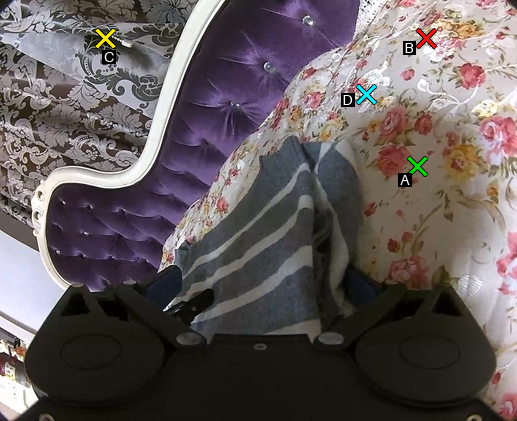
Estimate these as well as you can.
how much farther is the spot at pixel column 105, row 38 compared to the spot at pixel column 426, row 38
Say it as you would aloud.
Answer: One hundred fifty-three millimetres
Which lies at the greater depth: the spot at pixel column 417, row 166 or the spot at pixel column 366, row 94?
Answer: The spot at pixel column 366, row 94
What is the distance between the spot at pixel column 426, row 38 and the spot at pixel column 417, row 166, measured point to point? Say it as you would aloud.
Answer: One hundred twenty-seven millimetres
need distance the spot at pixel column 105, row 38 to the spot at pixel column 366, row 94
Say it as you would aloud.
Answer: Four hundred thirty-nine millimetres
